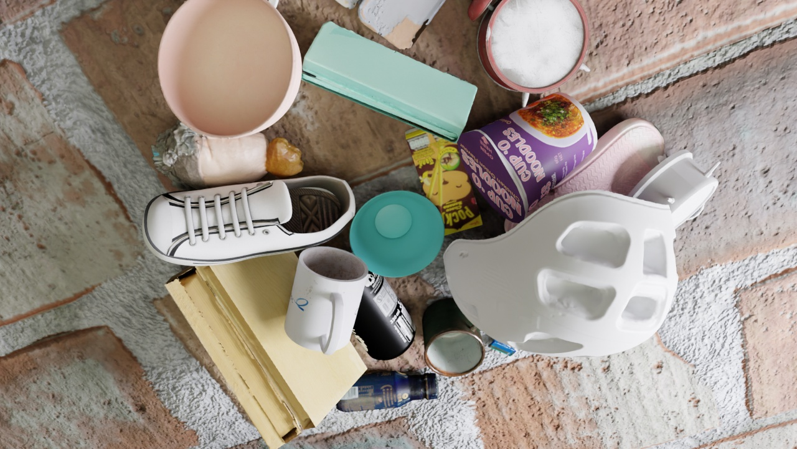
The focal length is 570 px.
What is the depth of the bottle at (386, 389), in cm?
88.8
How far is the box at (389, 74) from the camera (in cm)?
64.2
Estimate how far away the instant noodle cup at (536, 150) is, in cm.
65.3
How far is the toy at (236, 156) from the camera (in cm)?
67.6
